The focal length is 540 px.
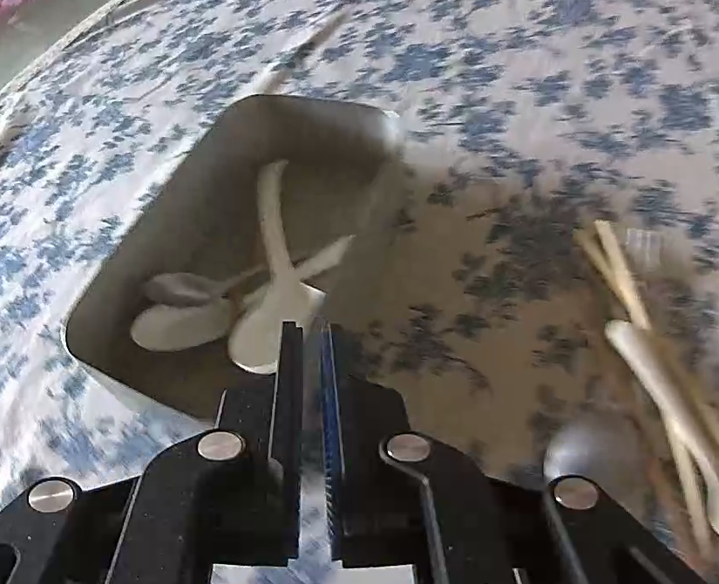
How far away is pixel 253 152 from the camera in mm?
355

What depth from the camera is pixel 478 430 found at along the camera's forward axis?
0.819 feet

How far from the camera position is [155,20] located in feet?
1.83

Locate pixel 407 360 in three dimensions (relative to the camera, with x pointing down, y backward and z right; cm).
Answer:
(3.6, -27.6, 2.5)

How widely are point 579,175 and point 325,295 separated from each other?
0.663 feet

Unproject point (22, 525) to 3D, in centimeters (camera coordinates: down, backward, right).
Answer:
(3.5, -5.9, -4.5)

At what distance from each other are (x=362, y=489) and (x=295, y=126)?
30.2cm

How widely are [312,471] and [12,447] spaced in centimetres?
18.1

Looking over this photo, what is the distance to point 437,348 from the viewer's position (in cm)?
27.8

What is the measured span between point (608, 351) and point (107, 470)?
0.27 meters

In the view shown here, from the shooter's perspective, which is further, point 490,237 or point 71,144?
point 71,144

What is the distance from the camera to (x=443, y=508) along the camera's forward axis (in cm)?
7.1

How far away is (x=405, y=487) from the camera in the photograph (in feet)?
0.26

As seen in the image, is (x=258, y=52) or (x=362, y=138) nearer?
(x=362, y=138)

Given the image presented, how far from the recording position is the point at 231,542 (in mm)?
72

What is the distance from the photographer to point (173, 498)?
0.07 metres

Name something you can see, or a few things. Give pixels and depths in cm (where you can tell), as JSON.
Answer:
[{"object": "grey rectangular tray", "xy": [172, 223], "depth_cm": 30.5}, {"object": "metal spoon", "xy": [176, 288], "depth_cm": 28.2}, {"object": "large white ladle-spoon", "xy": [272, 310]}]

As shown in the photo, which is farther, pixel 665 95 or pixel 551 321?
pixel 665 95
